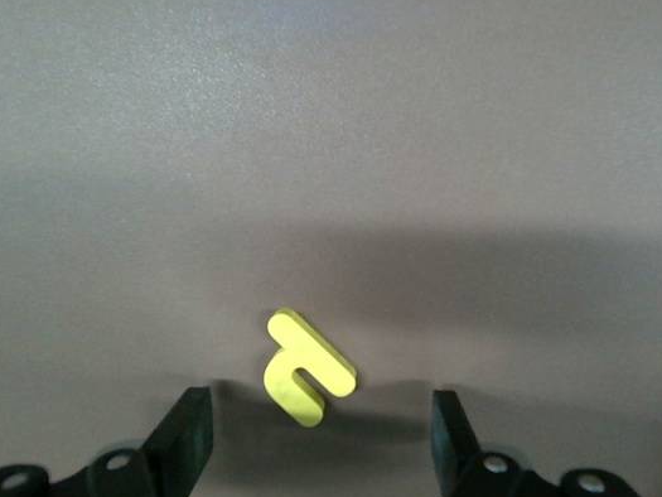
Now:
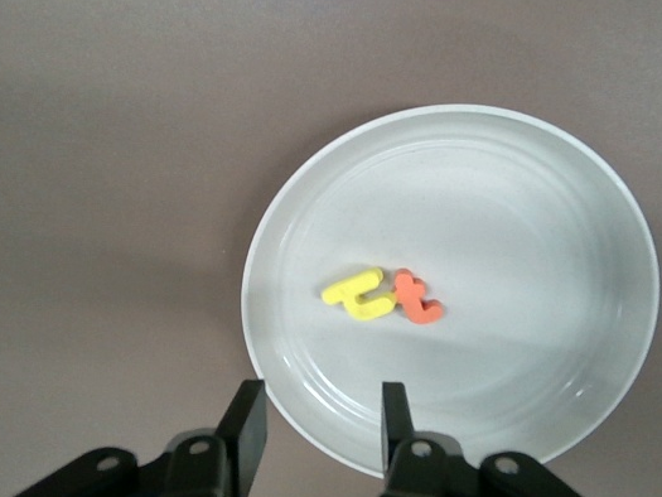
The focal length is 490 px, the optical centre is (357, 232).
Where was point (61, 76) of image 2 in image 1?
[406, 337]
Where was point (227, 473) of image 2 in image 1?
on the gripper
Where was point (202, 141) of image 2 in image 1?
[624, 412]
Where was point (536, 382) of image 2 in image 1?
out of view
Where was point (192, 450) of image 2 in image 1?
on the gripper
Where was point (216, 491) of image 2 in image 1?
on the gripper
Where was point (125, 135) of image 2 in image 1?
[502, 413]
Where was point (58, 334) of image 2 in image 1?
out of view
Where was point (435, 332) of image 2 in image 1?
out of view
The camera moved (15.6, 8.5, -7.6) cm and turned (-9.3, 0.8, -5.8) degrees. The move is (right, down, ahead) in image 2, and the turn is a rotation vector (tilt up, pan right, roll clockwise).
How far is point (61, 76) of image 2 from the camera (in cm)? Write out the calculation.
Same point in image 1: (406, 337)
Lens distortion: small
Without the rotation = (406, 337) rotated by (9.3, -0.8, 5.8) degrees = (391, 260)
Shift in x = 391 - 61 = 330 px
Pixels from centre = 391 - 357 = 34 px
Depth = (focal length × move right - pixels from centre × move ahead) / shift = (490 × 15.6 - 34 × (-7.6)) / 330 = (7644 - (-258.4)) / 330 = 7902.4 / 330 = 23.9 cm
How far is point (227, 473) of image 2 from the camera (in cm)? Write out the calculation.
Same point in image 1: it moves with the camera, so can't triangulate
Depth by eye ≈ 11.6 cm
